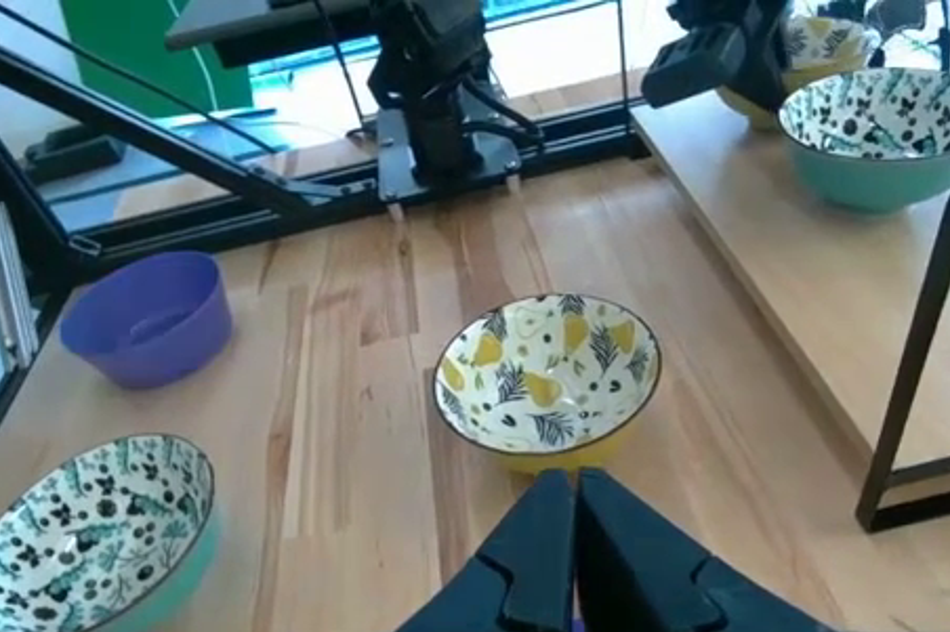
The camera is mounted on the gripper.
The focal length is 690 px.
The physical width of the yellow patterned bowl seen at <549, 368> comes out to 104 mm.
Straight-line distance, the purple mini bowl seen at <133, 324> to the yellow patterned bowl seen at <549, 368>: 343 mm.
From the camera's viewpoint, the closer of the purple mini bowl seen at <133, 324> and the yellow patterned bowl seen at <549, 368> is the yellow patterned bowl.
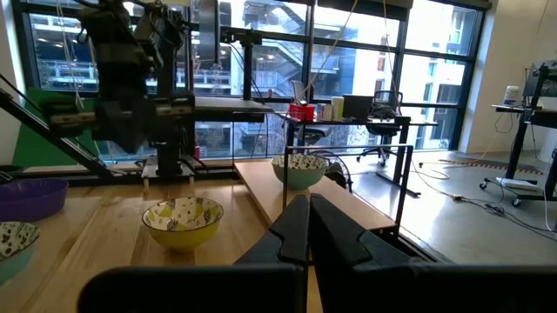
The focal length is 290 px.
Straight-line distance, the purple mini bowl seen at <36, 208> to the yellow patterned bowl seen at <180, 220>: 252 mm.
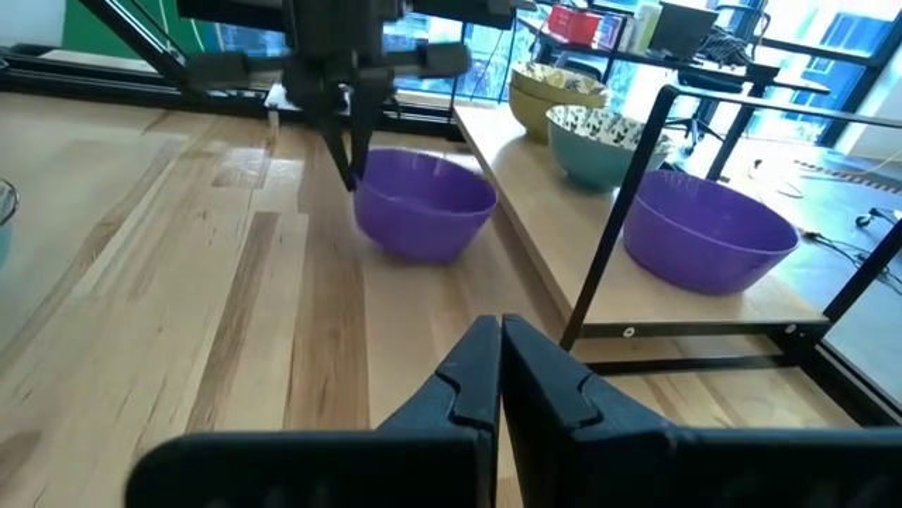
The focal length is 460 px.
Straight-line distance, the yellow bowl seen at <587, 93> to the purple mini bowl seen at <433, 184>: 195 mm.
